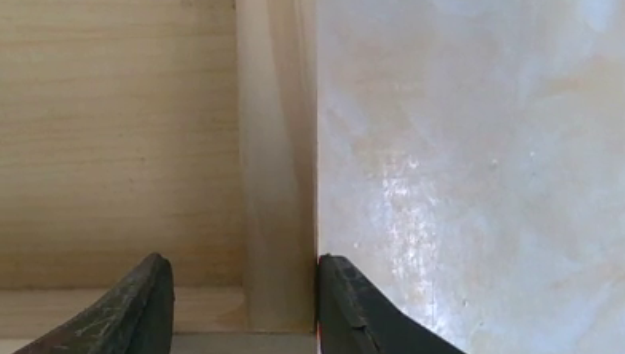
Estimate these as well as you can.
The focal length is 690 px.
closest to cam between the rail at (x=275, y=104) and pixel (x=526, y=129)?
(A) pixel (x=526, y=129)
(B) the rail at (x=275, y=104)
(B) the rail at (x=275, y=104)

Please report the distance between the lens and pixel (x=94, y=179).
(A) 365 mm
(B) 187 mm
(B) 187 mm

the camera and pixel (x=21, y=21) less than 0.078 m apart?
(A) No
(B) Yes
(A) No

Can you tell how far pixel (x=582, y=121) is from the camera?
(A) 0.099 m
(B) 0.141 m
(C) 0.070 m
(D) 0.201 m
(D) 0.201 m

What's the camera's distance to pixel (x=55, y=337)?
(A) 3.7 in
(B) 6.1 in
(A) 3.7 in

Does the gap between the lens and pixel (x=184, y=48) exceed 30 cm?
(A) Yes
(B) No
(B) No

